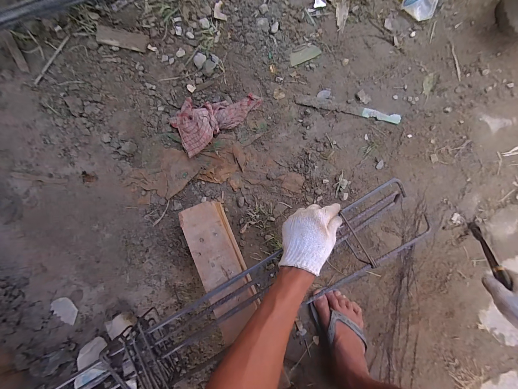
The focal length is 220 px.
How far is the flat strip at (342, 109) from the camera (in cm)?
64.7
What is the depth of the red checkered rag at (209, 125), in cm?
60.4
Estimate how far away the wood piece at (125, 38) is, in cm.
63.7
